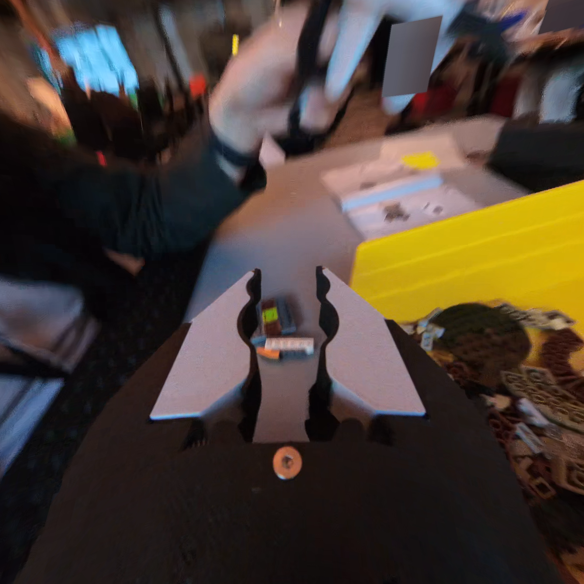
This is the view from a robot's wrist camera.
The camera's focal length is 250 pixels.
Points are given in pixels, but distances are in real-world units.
As the crow flies, the spot at <0, 95> to the spot at <227, 484> is 7016 millimeters.
Measured from the camera, the spot at <59, 218> sits behind the spot at <304, 413> by 106 millimeters.
Between the spot at <41, 71> and the spot at <568, 500>, the lens is nearest to the spot at <568, 500>.
Weighing the spot at <213, 472> against the spot at <0, 95> for camera distance, the nearer is the spot at <213, 472>.
From the lens, the spot at <227, 484> is about 47 millimeters away.
